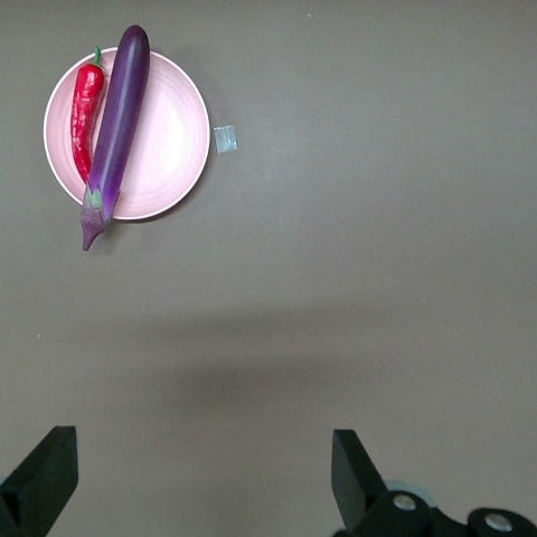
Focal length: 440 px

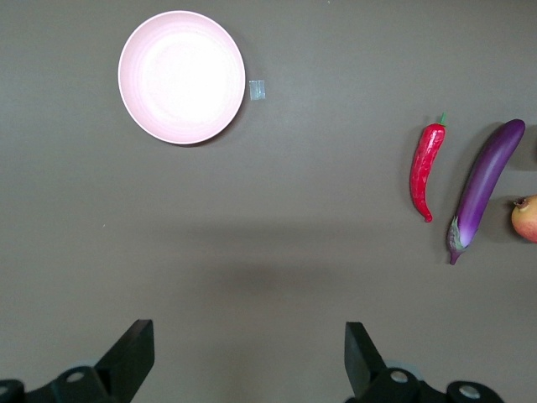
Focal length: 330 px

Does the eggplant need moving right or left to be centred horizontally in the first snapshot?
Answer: right
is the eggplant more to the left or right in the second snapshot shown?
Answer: right
